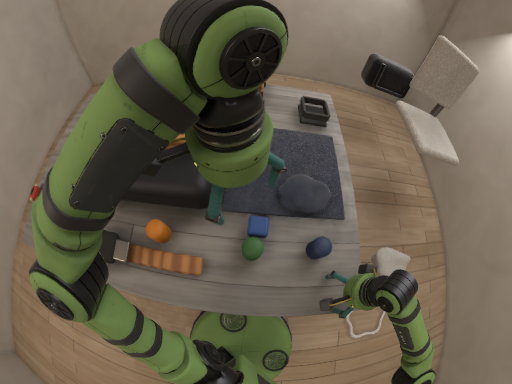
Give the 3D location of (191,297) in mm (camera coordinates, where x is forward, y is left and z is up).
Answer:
(426, 163, -266)

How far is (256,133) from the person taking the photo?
0.155 metres

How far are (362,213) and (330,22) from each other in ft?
6.236

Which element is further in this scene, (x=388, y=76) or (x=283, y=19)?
(x=388, y=76)

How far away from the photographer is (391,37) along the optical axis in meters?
1.301

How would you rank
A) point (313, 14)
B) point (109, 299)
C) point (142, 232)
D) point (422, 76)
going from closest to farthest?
point (109, 299), point (142, 232), point (422, 76), point (313, 14)

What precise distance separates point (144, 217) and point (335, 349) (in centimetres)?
137.8

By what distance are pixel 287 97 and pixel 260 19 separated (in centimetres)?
77.4

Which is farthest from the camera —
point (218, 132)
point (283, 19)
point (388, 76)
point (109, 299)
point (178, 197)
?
point (388, 76)

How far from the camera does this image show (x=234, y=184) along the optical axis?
0.194m

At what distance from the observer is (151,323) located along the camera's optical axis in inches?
8.32

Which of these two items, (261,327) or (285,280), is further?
(261,327)

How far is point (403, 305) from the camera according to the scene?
21.0cm

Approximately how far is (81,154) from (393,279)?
0.403 m

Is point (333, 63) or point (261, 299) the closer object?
point (261, 299)

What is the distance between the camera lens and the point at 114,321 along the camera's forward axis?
0.152 meters

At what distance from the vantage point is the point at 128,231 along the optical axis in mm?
480

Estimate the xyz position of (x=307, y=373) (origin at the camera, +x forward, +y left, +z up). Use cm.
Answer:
(86.1, -33.9, -119.4)

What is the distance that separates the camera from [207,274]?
0.455 m

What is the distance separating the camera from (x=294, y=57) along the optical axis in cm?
183.4

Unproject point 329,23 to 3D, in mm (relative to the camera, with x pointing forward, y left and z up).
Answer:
(1375, -752, 1725)

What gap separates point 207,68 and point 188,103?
24 millimetres

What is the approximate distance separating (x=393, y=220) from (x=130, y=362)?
2.316 m
